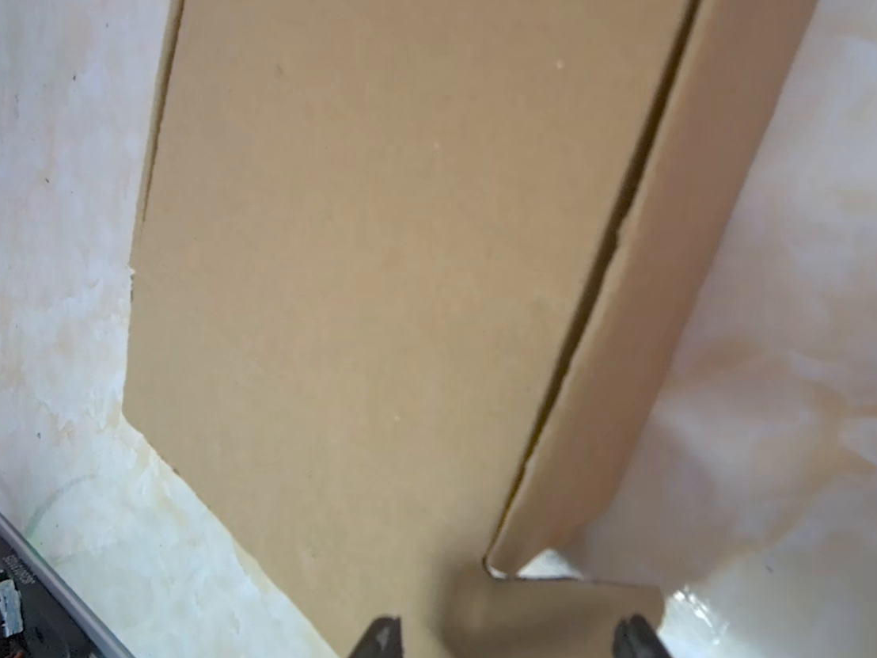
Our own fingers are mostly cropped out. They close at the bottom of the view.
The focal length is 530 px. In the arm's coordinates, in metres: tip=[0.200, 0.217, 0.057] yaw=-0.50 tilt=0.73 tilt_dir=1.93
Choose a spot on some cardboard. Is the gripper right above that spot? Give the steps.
Cardboard: pixel (473, 82)
Going straight down, the gripper lands at: (608, 552)
Gap right in the picture ~ -0.003 m
Gap up in the picture ~ 0.093 m
Picture right, in the arm's axes = (cos(yaw), sin(yaw)) = (cos(-0.50), sin(-0.50)) = (0.878, -0.479)
Picture up, in the arm's axes = (-sin(yaw), cos(yaw)) = (0.479, 0.878)
Move = gap right * picture right + gap up * picture up = -0.003 * (0.878, -0.479) + 0.093 * (0.479, 0.878) = (0.042, 0.083) m
Target = tip + move = (0.200, 0.217) + (0.042, 0.083) = (0.242, 0.300) m
Length of the move = sqrt(0.042**2 + 0.083**2) = 0.093 m
Lined up (within 0.02 m)? 0.093 >= 0.02, so no
